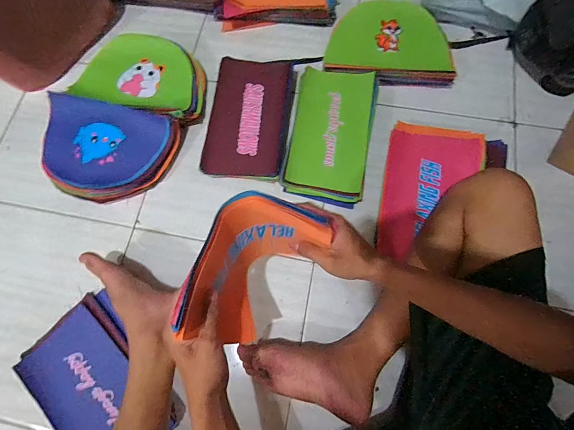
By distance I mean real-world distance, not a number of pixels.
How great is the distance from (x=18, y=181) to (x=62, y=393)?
47.1 cm

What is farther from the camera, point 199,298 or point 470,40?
point 470,40

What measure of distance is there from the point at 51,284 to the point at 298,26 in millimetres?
841

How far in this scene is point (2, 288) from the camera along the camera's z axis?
0.639 m

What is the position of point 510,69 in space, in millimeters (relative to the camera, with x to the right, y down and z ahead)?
(551, -360, 746)

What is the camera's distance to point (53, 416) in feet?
1.814

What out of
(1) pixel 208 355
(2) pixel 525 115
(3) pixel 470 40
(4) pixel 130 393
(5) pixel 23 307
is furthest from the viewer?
(3) pixel 470 40

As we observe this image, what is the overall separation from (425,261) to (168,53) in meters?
0.736

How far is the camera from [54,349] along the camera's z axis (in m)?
0.590

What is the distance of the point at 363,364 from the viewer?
1.694ft

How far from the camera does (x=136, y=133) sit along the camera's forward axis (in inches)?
26.86

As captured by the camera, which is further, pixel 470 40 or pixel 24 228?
pixel 470 40

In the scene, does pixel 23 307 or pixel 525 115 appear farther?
pixel 525 115

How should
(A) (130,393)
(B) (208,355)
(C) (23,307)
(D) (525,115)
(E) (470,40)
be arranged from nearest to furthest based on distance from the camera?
(B) (208,355) < (A) (130,393) < (C) (23,307) < (D) (525,115) < (E) (470,40)

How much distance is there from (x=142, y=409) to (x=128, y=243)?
1.083 feet

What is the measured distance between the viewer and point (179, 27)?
2.710ft

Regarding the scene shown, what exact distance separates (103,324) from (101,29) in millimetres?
769

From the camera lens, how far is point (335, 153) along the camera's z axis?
0.649 metres

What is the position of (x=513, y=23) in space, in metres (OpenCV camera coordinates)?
(0.536, -0.454, 0.716)

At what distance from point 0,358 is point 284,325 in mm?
554

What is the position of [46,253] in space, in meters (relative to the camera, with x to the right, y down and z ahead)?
(-0.523, 0.084, 0.656)

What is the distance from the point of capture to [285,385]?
529mm

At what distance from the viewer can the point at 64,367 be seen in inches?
22.87
